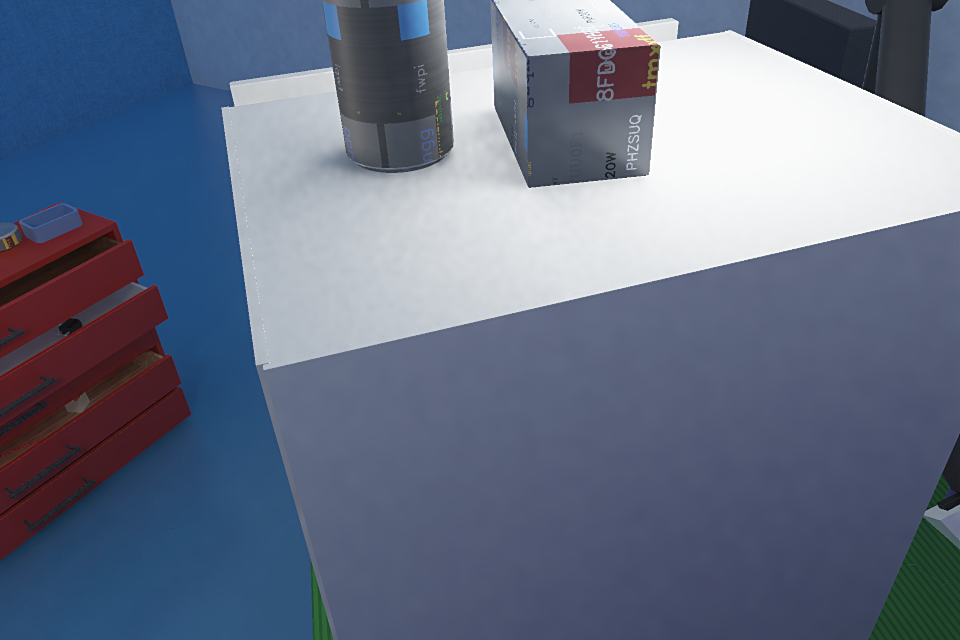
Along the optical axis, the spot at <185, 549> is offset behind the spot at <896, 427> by 49.2 inches.
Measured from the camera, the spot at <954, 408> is 19.0 inches away.
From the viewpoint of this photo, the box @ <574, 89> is 15.5 inches away.
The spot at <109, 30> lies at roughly 152.9 inches from the camera.
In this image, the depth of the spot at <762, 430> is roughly 17.0 inches.
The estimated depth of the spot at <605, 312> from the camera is 13.6 inches.
